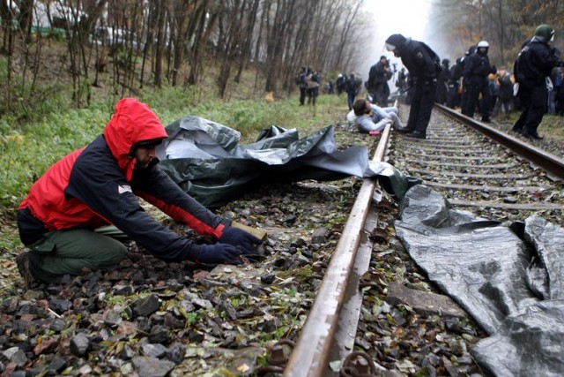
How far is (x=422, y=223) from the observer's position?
349 cm

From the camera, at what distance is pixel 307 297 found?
2309 millimetres

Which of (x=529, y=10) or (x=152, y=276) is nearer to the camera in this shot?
(x=152, y=276)

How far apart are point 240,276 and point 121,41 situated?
36.5 ft

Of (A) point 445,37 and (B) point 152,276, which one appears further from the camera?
(A) point 445,37

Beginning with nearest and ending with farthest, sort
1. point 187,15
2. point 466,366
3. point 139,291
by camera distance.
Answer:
point 466,366 → point 139,291 → point 187,15

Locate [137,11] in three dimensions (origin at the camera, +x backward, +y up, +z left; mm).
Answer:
(-11586, 4519, 3676)

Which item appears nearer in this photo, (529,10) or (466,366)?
(466,366)

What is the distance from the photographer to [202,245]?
117 inches

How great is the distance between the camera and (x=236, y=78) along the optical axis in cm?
2142

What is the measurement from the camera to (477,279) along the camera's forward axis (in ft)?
8.50

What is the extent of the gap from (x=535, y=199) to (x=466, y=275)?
2.28 metres

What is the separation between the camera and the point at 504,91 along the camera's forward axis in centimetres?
1417

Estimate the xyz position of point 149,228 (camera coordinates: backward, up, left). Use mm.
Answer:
(-2898, -253, 846)

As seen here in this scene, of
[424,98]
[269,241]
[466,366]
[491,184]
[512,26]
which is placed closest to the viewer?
[466,366]

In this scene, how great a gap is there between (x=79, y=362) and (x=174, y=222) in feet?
7.12

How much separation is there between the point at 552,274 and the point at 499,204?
1.86 m

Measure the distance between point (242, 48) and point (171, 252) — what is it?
17.4 meters

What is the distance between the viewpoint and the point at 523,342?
1.85 m

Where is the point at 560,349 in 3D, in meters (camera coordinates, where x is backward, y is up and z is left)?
(-1.76, -0.62, -1.07)

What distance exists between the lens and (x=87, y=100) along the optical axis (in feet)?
31.5

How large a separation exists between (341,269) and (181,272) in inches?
46.1

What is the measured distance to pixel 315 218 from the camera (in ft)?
12.7
